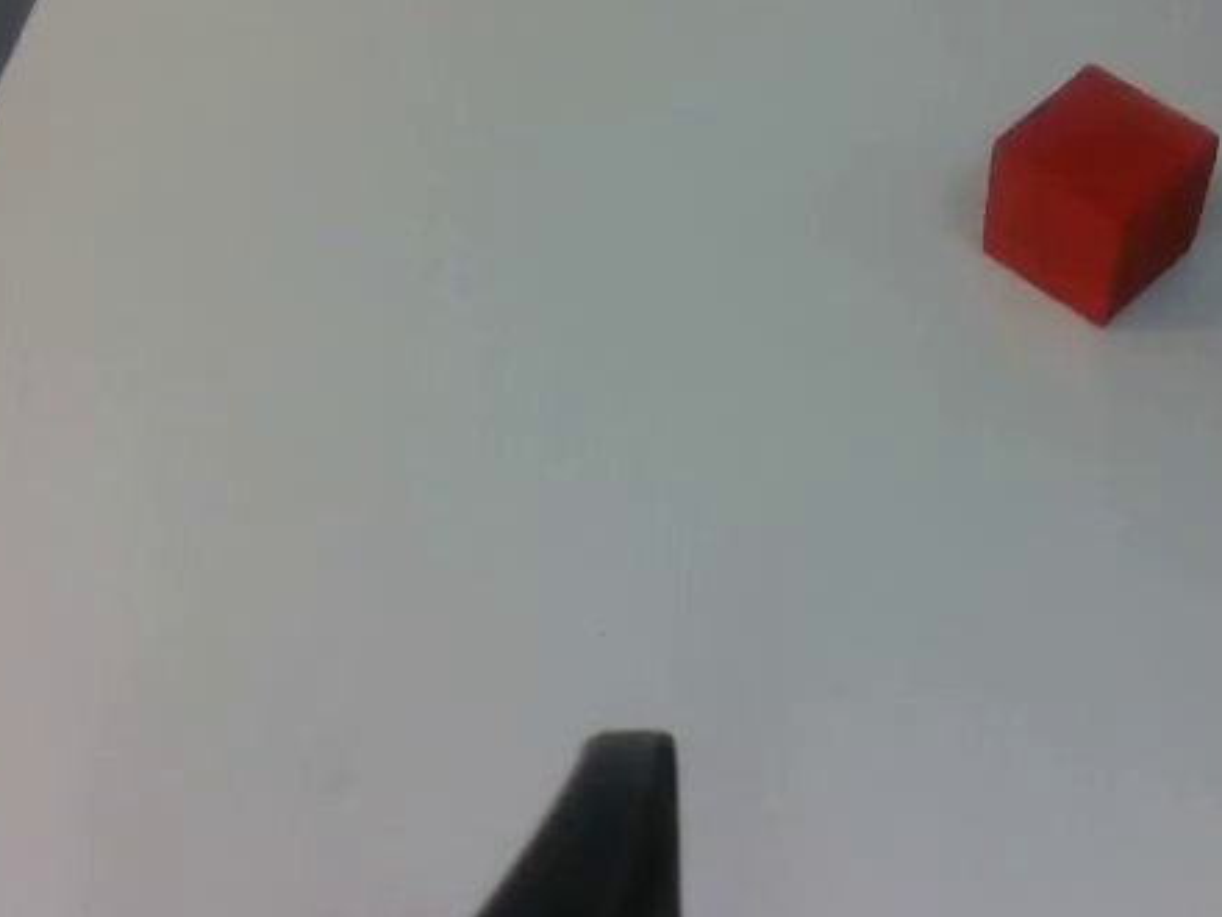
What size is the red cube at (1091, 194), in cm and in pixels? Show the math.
Actual size ≈ 6.8 cm
Edge pixels: (1034, 287), (1152, 99)
Apparent size = √((1152 − 1034)² + (287 − 99)²) = 222 px
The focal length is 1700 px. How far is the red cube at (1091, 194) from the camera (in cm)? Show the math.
Distance = focal length × actual size ÷ apparent size = 1700 × 6.8 ÷ 222 = 52.1 cm
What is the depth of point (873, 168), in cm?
58.6
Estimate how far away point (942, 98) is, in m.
0.606
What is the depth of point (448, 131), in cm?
60.6
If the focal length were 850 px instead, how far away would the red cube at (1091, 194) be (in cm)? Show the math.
Distance = focal length × actual size ÷ apparent size = 850 × 6.8 ÷ 222 = 26.0 cm
